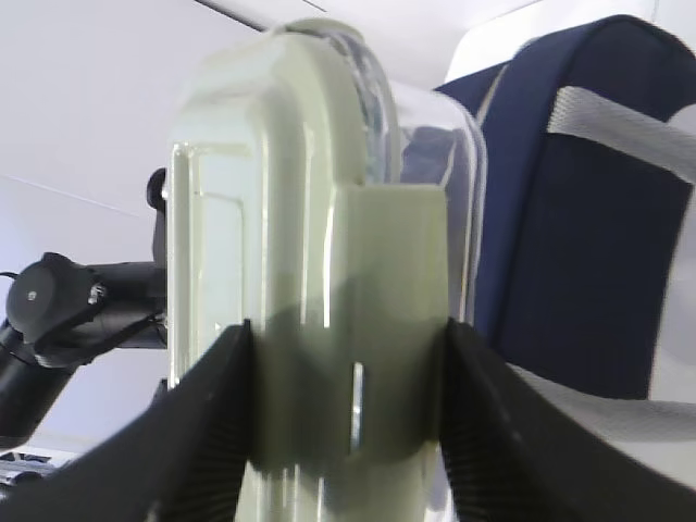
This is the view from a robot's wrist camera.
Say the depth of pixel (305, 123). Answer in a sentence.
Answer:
In camera coordinates, pixel (305, 123) has a depth of 3.9 inches.
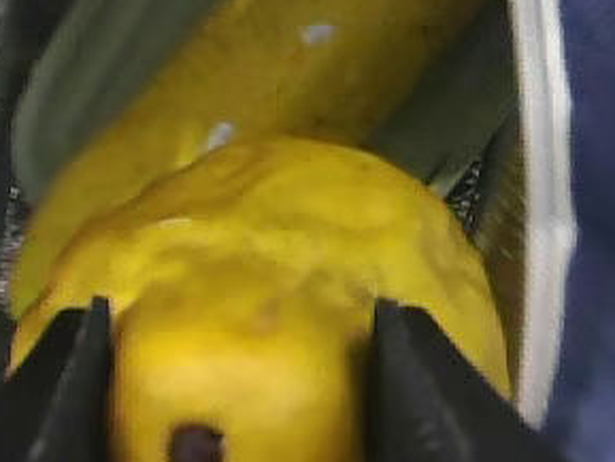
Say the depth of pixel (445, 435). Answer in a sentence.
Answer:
In camera coordinates, pixel (445, 435) has a depth of 3.6 inches.
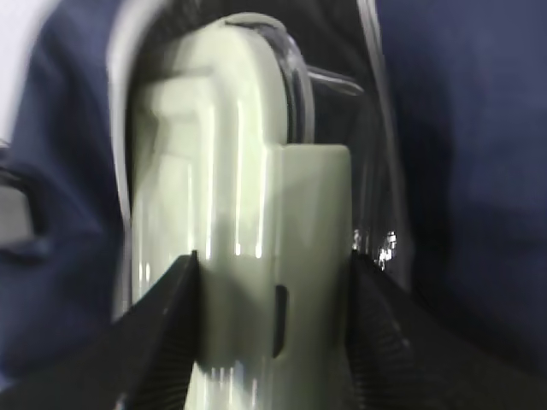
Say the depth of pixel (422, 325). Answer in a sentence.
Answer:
In camera coordinates, pixel (422, 325) has a depth of 3.1 inches.
